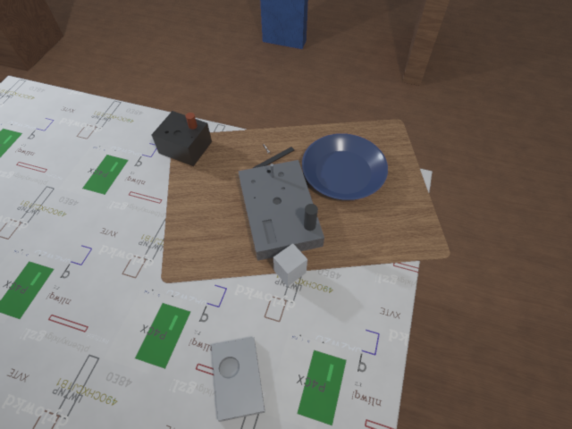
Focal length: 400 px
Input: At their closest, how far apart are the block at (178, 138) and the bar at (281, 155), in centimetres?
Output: 13
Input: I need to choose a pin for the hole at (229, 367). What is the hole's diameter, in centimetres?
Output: 4
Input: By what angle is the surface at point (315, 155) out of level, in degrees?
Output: 38
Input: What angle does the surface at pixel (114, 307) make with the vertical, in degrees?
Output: 90
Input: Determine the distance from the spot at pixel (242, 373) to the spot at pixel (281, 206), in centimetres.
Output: 34
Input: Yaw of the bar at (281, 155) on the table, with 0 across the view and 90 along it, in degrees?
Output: 36
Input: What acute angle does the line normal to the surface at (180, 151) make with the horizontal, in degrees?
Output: 0
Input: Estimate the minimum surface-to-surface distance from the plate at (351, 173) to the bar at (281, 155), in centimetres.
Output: 4
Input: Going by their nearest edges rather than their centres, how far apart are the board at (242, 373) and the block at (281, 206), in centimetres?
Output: 16
